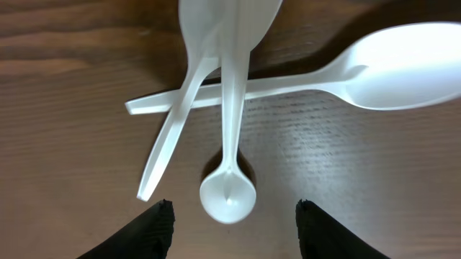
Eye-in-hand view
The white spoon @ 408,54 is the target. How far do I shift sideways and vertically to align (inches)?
2.9 right, 2.3 up
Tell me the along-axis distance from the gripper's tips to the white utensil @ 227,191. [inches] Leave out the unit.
1.6
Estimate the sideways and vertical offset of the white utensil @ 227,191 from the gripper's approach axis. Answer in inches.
0.1 left, 1.0 down
